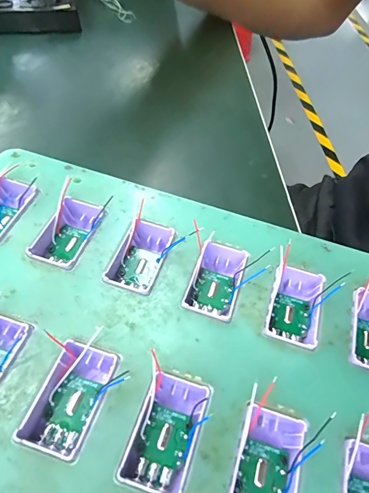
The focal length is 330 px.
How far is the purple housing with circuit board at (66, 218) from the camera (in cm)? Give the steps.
Endpoints: (72, 177), (29, 256)
Physical size: about 3.8 cm
Apparent size = sqrt((72 - 29)^2 + (256 - 177)^2) = 90 px
Distance = focal length * physical size / apparent size = 330 * 3.8 / 90 = 13.9 cm
